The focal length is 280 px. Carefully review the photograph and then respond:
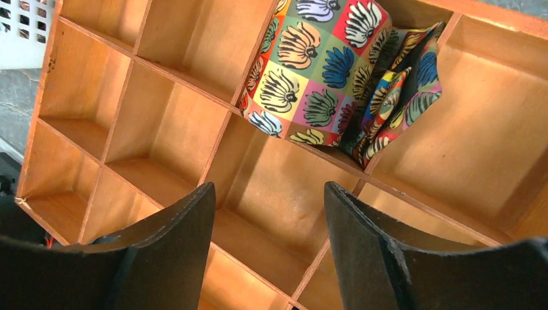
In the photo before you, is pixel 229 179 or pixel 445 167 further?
pixel 229 179

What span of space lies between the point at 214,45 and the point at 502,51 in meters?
0.18

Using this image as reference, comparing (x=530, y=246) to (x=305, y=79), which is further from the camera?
(x=305, y=79)

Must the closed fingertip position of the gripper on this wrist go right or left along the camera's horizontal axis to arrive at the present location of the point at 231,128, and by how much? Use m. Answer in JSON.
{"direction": "left", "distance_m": 0.024}

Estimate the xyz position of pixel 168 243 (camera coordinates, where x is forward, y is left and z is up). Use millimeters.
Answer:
(82, 30, -26)

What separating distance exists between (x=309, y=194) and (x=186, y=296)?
0.387 ft

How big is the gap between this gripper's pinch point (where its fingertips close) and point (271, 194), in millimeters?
62

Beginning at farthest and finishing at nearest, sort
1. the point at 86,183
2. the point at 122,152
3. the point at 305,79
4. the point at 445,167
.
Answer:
the point at 86,183 > the point at 122,152 > the point at 445,167 > the point at 305,79

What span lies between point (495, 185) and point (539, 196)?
2.0 cm

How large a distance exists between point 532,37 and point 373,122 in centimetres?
6.7

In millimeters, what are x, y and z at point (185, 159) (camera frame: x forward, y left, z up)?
(235, 73, -3)

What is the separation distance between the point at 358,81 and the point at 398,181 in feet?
0.23

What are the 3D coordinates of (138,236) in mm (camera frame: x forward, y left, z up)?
(76, 37, -22)

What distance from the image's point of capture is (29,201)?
25.5 centimetres

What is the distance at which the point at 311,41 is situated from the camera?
0.379 ft

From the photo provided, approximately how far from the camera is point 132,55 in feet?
0.62

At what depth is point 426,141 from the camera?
0.555 feet

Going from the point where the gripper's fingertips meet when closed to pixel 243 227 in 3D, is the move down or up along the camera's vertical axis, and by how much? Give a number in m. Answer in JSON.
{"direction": "down", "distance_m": 0.037}

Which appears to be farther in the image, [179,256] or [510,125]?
[510,125]

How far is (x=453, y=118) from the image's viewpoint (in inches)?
6.41

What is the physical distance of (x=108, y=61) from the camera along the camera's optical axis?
25.5 cm

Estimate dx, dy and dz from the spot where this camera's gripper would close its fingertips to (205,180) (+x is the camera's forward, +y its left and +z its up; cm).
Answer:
(3.0, 4.1, 0.1)

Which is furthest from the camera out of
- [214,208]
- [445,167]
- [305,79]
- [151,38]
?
[151,38]

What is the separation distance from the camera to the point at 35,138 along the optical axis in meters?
0.24

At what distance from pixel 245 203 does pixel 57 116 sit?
0.19 metres

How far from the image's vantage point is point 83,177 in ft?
0.92

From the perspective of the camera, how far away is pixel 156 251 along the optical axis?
7.4cm
